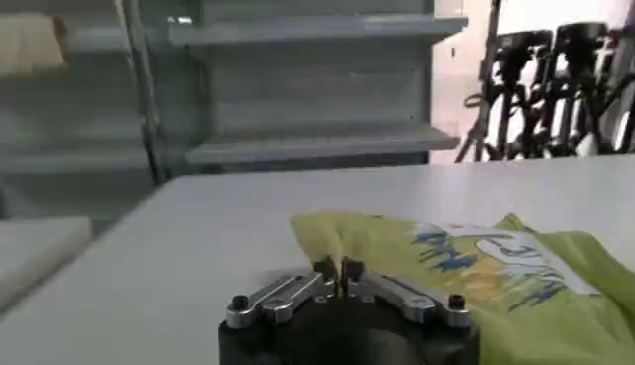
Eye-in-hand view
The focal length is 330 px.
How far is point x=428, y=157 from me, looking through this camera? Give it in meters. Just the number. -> 1.41
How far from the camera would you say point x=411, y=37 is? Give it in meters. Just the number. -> 1.31
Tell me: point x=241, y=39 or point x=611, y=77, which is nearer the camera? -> point x=241, y=39
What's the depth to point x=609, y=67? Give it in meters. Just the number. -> 1.37
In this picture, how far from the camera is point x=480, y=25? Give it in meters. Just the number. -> 1.47
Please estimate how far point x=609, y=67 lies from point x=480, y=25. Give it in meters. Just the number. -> 0.55
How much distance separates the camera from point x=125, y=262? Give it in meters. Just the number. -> 0.33
